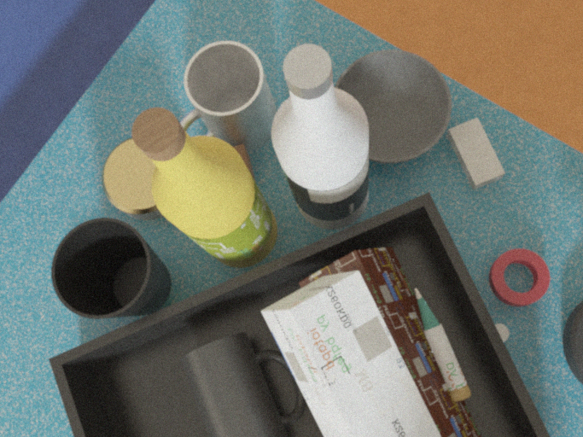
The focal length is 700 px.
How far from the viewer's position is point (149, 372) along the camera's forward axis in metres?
0.696

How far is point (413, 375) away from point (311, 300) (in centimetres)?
12.8

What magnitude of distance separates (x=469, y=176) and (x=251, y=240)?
0.771ft

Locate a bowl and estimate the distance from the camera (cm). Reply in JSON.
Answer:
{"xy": [399, 102], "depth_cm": 73.2}

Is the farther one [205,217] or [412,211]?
[412,211]

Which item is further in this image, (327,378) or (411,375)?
(411,375)

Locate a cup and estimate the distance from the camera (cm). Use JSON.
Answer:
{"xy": [108, 271], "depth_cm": 70.7}

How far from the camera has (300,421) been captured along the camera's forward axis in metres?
0.670

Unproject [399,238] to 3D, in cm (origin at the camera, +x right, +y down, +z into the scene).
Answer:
(10.8, 2.0, 70.0)

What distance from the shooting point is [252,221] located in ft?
1.937

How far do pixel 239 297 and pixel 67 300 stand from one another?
0.532 ft

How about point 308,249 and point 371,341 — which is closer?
point 371,341

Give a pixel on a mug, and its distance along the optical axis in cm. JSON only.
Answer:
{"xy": [227, 90], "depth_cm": 74.9}

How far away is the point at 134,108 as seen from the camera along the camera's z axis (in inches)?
30.22

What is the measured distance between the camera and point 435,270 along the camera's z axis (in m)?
0.689

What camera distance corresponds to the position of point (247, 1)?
783 mm

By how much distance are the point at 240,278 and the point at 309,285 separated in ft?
0.270

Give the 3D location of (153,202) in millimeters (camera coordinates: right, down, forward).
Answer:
(-140, -16, 703)

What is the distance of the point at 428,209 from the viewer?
63.1cm

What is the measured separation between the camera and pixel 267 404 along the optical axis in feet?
2.063
